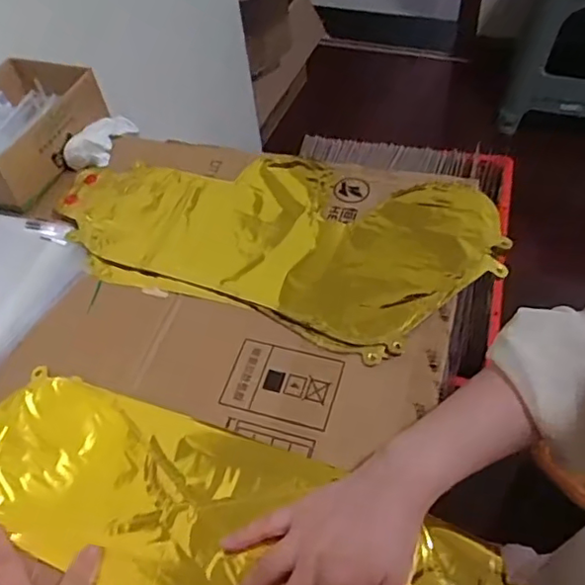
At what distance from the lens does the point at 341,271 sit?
1.844 ft

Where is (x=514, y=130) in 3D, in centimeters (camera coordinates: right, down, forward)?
(78.1, -56.9, 211.1)

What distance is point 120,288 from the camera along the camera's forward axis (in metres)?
0.578

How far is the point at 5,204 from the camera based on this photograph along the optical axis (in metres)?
0.647

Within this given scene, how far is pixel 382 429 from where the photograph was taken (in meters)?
0.469

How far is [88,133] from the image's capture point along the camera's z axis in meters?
0.710

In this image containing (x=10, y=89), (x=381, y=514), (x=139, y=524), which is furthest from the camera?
(x=10, y=89)

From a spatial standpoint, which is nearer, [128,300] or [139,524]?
[139,524]

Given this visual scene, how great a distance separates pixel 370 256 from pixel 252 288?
117 millimetres

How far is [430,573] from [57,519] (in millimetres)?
269

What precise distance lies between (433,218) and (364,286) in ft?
0.365

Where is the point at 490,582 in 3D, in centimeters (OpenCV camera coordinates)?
(13.0, 19.0, 39.3)

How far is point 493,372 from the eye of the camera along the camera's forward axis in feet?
1.429

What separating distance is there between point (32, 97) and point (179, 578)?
0.590 meters

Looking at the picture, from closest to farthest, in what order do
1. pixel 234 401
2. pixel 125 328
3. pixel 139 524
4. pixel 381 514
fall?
pixel 381 514, pixel 139 524, pixel 234 401, pixel 125 328

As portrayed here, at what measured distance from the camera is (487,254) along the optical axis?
57.3 centimetres

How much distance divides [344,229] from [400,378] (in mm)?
173

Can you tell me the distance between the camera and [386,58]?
7.950 feet

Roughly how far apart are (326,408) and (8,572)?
0.254 m

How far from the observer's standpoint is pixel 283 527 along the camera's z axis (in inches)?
16.21

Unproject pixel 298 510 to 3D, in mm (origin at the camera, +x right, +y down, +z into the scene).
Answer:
(4, 149, 411)

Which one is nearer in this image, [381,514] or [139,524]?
[381,514]

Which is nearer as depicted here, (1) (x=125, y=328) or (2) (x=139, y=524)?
(2) (x=139, y=524)
